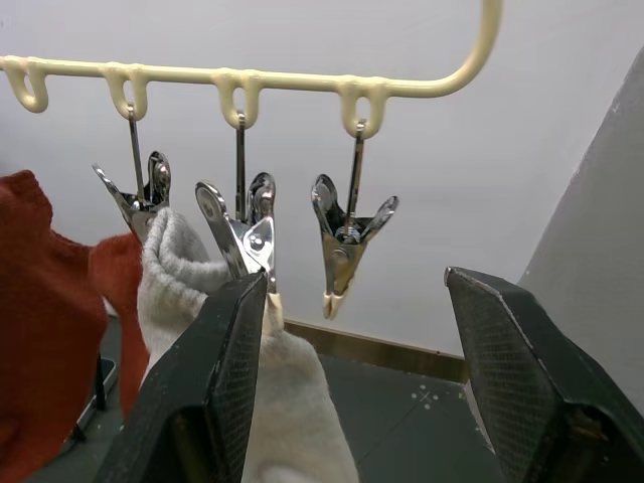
Where along the depth axis is the spot at pixel x=545, y=344, counting from the camera? Round it. 7 cm
Guess how far the spot at pixel x=541, y=457 is from the lens. Round it. 6 cm
More than 14 cm between the camera and the spot at pixel x=249, y=88? Answer yes or no. yes
Give me the difference in range between the spot at pixel x=56, y=263 and the spot at pixel x=489, y=282, the first being farther. Round it. 17 cm
